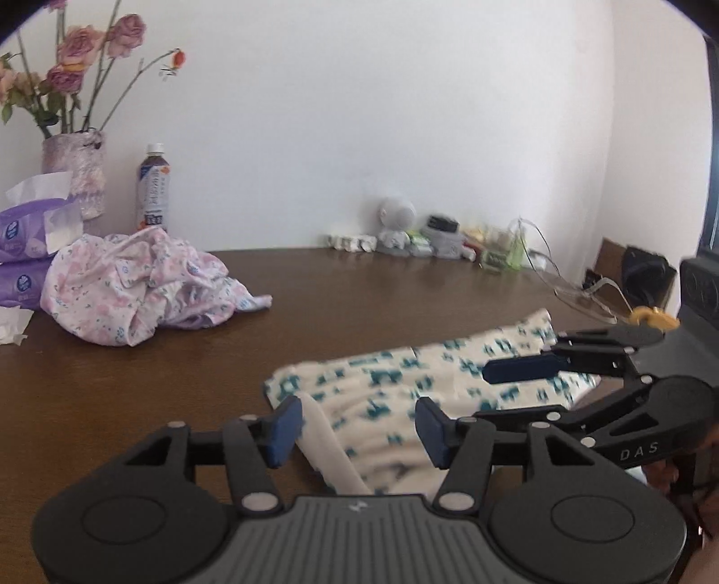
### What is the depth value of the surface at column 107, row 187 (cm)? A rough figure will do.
Approximately 44 cm.

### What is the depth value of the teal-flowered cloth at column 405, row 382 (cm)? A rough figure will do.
Approximately 25 cm.

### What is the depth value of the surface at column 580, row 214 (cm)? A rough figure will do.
Approximately 125 cm.

